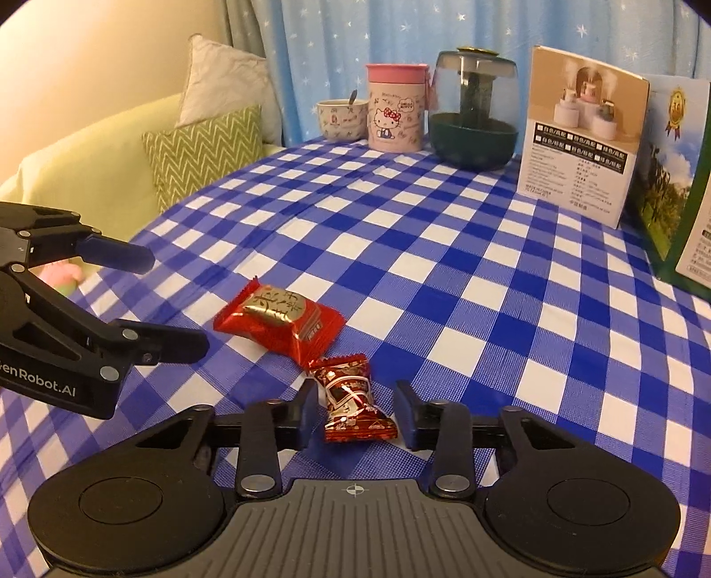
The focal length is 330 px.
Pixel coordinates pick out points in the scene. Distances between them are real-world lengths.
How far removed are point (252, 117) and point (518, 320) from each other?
3.535ft

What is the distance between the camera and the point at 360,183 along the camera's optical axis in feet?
1.171

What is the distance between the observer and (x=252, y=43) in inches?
39.46

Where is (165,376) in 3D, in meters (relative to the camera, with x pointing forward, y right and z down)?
(0.183, -0.118, 0.043)

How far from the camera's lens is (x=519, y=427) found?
2.97 inches

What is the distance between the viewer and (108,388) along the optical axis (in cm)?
8.4

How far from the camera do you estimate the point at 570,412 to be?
0.146 m

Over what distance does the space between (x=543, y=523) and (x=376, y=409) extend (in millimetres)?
110

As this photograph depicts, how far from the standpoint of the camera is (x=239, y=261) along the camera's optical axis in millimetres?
262

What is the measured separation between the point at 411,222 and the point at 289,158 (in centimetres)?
25.7

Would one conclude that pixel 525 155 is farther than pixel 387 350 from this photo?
Yes

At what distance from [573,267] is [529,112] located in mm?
182

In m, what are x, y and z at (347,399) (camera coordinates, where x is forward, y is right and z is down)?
(0.145, -0.003, 0.041)

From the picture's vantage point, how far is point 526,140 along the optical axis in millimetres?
299

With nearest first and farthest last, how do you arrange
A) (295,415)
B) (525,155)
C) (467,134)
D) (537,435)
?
(537,435), (295,415), (525,155), (467,134)

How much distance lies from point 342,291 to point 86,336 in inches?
6.45

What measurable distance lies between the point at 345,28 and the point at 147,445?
3.210 ft

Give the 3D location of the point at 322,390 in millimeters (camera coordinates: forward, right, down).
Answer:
(165, -15, 42)

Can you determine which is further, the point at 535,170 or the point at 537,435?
the point at 535,170

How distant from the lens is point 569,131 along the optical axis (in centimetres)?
25.9

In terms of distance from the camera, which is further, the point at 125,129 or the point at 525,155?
the point at 125,129

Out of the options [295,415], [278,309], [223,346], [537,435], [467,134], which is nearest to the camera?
[537,435]

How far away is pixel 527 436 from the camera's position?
0.070 meters
